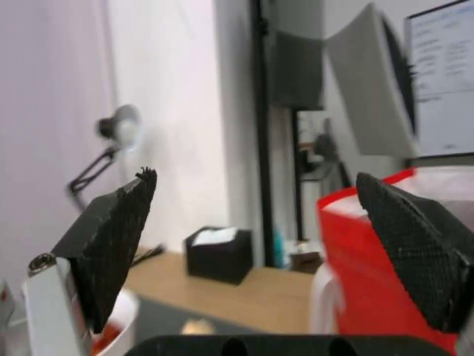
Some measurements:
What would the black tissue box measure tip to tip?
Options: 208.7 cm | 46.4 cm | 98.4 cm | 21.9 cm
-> 21.9 cm
